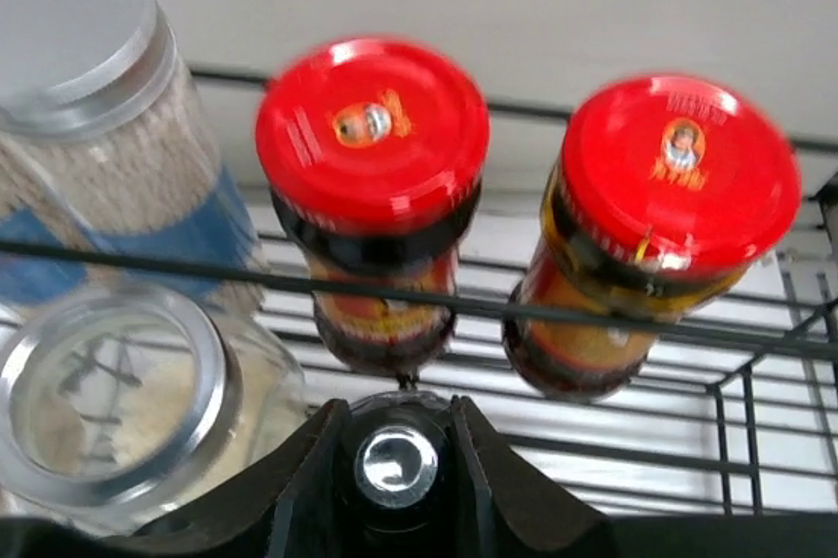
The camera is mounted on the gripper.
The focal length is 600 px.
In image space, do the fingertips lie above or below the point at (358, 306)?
In the photo, the fingertips are below the point at (358, 306).

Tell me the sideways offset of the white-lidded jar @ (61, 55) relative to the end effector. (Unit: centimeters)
8.9 cm left, more or less.

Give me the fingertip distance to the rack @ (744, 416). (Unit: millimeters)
About 357 mm from the rack @ (744, 416).

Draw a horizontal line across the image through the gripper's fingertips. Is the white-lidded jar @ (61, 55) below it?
No.

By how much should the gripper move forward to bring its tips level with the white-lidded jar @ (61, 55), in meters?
Something like 0.074 m.

